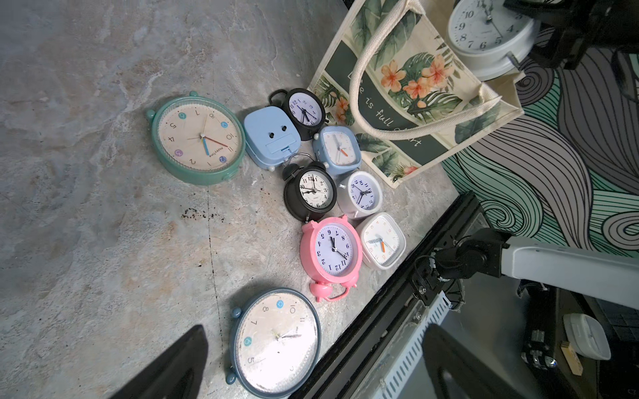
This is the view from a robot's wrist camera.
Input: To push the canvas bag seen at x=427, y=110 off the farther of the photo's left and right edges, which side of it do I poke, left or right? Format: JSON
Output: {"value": "right"}
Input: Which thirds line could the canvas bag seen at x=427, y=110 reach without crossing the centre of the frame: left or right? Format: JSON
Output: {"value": "right"}
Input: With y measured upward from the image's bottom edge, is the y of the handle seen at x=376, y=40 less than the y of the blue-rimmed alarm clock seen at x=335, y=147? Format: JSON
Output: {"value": "no"}
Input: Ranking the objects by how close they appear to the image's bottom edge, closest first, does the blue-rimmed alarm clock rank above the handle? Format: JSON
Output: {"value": "yes"}
